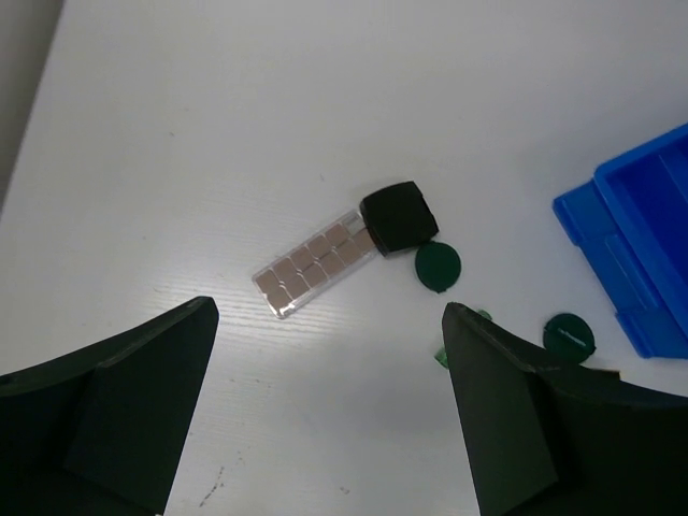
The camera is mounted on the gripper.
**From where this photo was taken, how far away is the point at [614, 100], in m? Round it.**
Approximately 0.48 meters.

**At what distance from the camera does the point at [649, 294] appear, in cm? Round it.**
Its depth is about 37 centimeters.

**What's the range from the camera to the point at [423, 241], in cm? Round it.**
Its depth is about 42 centimeters.

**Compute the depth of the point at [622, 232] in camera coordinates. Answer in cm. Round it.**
I'd say 37 centimeters.

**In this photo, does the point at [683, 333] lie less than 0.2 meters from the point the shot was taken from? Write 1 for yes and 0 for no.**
0

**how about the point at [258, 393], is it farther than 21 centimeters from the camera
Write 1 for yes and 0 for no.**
1

